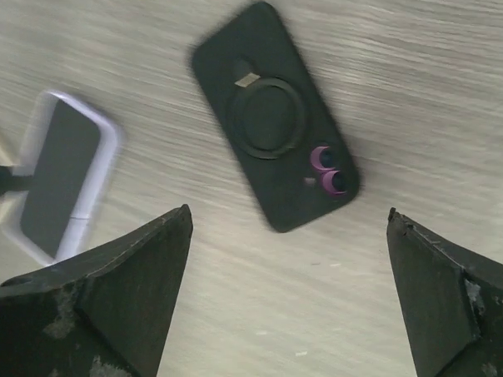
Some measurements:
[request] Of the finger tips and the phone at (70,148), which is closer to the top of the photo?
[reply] the phone at (70,148)
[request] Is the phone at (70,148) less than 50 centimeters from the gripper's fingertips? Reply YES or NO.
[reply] YES
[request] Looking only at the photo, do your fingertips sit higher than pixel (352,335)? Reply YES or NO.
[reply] YES
